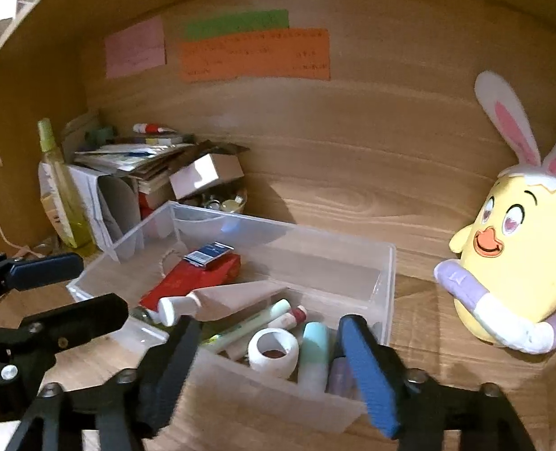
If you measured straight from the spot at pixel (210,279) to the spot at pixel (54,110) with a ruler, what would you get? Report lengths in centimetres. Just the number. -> 46.3
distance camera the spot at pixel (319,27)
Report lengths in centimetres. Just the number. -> 25.7
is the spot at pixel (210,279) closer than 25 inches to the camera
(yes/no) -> Yes.
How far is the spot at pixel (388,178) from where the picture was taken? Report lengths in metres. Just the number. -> 0.320
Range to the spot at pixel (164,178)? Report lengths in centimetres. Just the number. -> 34.5
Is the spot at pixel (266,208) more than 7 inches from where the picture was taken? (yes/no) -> Yes.
